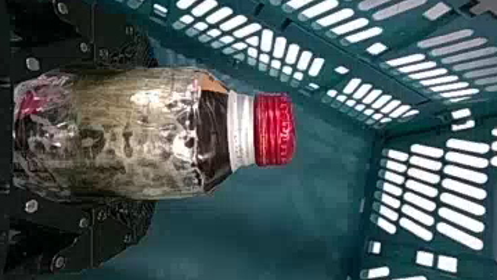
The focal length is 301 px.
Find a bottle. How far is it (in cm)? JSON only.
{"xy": [137, 132], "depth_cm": 13.5}
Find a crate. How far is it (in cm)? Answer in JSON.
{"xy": [303, 225], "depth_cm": 33.8}
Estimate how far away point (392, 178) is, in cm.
36.3
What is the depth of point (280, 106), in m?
0.151
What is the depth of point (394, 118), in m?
0.344
